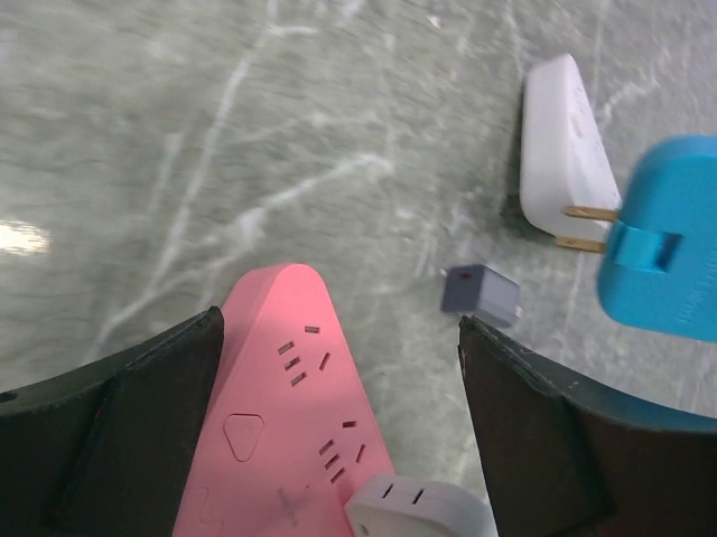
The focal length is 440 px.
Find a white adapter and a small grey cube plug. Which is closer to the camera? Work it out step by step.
White adapter: pixel (394, 506), depth ≈ 14.9 cm
Small grey cube plug: pixel (478, 291), depth ≈ 23.7 cm
Comparison: 14.9 < 23.7
Answer: white adapter
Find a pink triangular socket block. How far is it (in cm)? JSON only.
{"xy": [289, 444], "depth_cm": 15.0}
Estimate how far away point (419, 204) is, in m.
0.25
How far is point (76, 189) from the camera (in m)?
0.15
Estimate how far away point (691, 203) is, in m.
0.12
